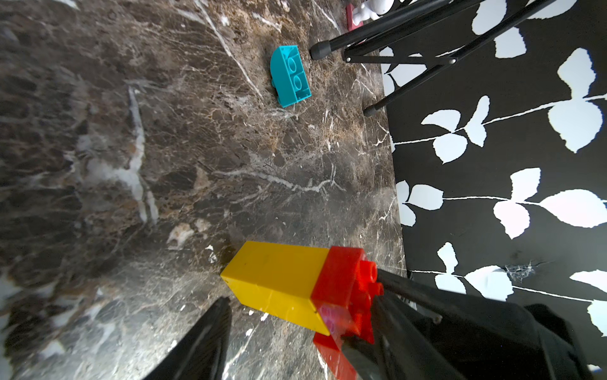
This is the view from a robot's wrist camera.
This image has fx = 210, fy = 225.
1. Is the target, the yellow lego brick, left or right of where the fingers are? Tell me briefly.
The answer is left.
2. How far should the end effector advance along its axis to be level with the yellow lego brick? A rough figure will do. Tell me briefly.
0.03 metres or so.
